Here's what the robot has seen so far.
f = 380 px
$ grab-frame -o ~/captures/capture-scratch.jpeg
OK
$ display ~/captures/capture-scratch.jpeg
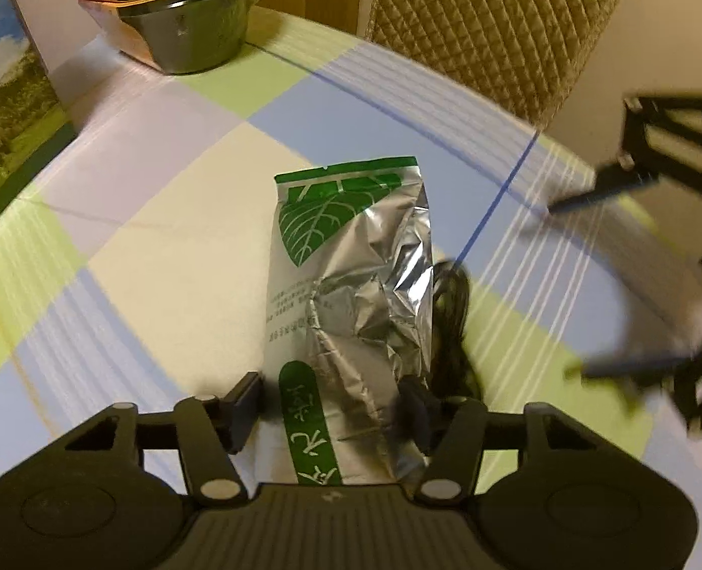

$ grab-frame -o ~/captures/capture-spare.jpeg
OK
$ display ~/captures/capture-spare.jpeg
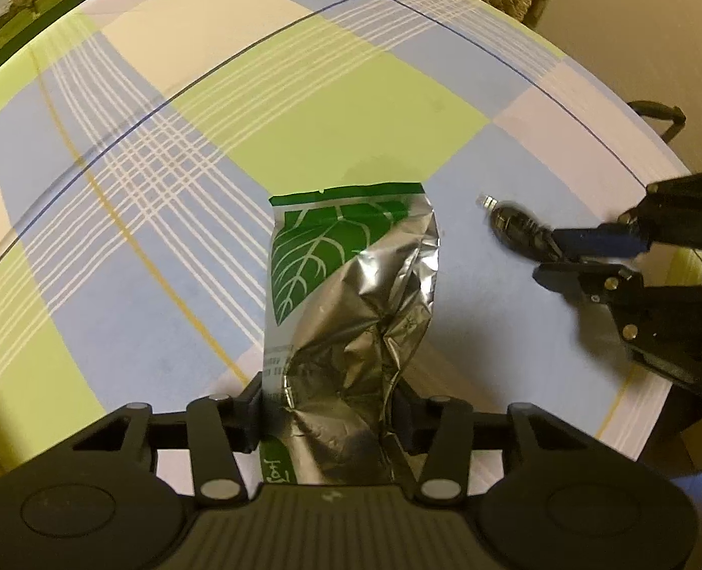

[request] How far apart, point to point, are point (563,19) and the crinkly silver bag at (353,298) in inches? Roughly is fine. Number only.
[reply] 34
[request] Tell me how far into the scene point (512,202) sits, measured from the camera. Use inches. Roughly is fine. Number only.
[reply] 8
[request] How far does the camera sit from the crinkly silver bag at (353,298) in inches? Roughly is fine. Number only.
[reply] 5
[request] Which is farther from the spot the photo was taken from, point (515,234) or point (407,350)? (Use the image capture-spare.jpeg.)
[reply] point (515,234)
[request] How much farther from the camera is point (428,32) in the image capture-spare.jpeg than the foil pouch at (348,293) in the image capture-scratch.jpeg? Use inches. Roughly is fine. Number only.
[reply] 5
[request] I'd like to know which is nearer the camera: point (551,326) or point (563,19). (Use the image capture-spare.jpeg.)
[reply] point (551,326)
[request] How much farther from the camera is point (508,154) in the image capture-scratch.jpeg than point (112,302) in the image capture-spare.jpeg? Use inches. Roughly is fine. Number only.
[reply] 3
